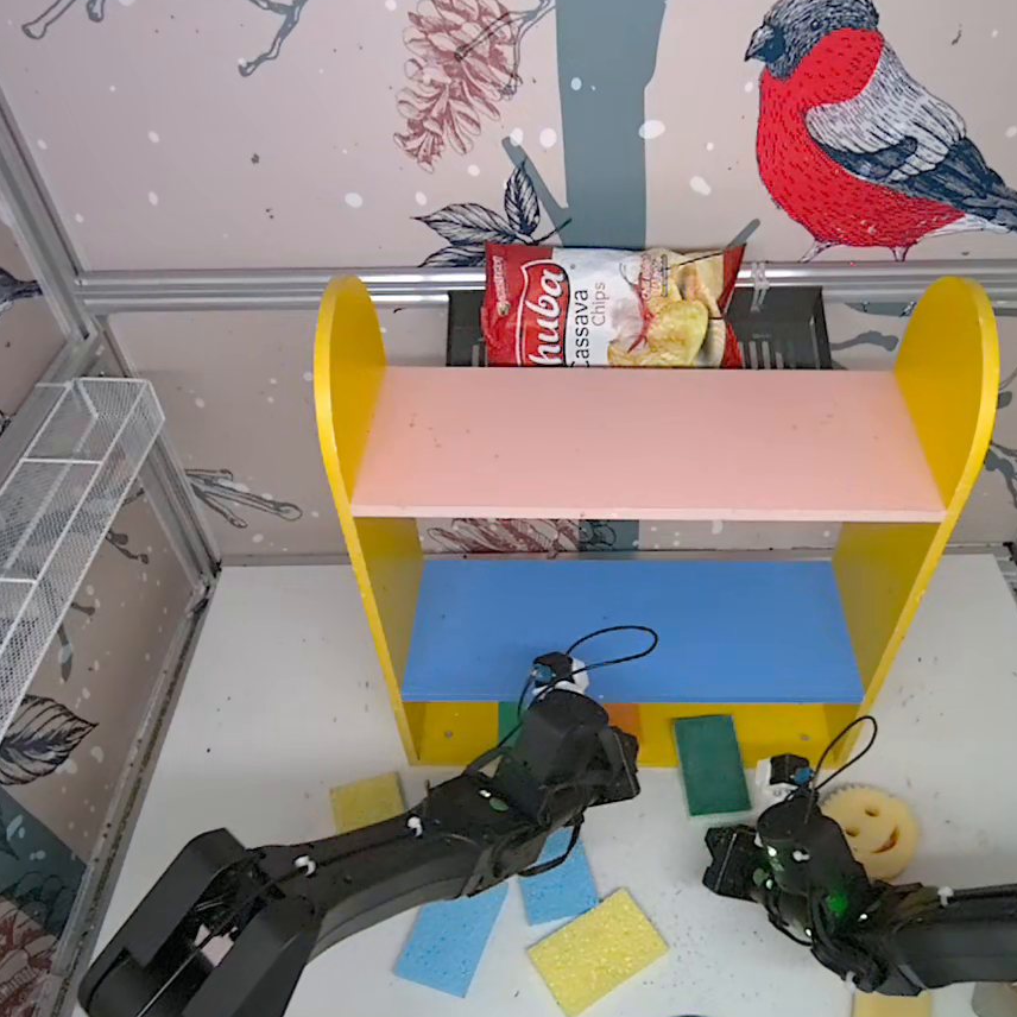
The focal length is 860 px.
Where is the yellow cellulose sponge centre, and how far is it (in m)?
(593, 953), 0.861 m
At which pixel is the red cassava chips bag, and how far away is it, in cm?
(544, 308), 88.4 cm
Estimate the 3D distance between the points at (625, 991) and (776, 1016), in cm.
14.7
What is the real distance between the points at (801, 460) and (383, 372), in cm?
40.3
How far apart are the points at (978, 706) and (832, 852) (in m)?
0.471
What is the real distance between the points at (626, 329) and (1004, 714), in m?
0.653
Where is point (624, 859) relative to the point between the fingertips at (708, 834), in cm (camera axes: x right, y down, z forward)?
-9.0, 3.0, 1.3
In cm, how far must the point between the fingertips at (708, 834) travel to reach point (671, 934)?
11.1
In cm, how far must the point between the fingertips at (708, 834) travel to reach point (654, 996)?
17.4
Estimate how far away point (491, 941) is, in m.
0.885
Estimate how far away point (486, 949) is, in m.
0.881
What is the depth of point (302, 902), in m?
0.480
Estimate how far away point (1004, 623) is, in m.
1.179
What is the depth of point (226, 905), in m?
0.505
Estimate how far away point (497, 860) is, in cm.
64.5
